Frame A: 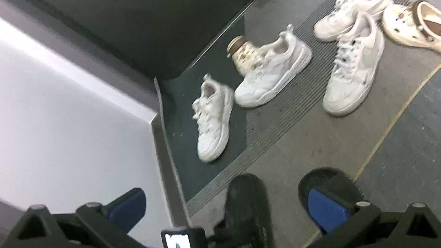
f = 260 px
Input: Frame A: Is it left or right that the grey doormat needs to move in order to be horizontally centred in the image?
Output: Left
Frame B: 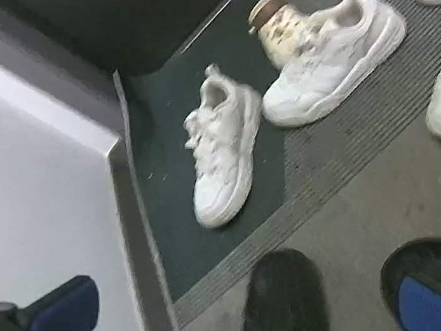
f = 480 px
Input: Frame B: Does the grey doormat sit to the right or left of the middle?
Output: Right
